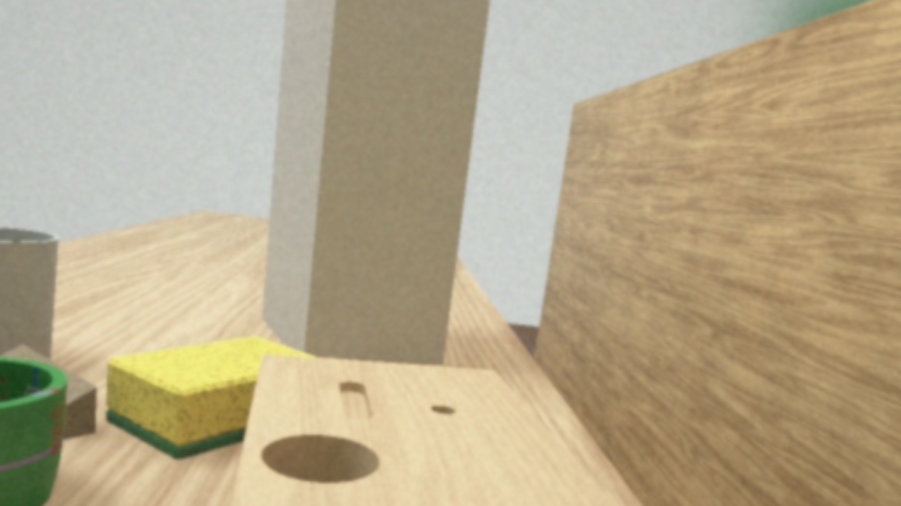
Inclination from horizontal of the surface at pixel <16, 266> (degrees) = 88
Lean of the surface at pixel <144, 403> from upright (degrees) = 0
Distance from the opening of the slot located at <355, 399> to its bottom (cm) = 0.4
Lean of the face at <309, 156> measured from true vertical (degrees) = 0
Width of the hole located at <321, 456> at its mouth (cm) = 3.4
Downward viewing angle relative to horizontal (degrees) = 6
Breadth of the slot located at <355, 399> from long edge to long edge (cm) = 1.0
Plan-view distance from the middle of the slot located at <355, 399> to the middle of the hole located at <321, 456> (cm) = 5.4
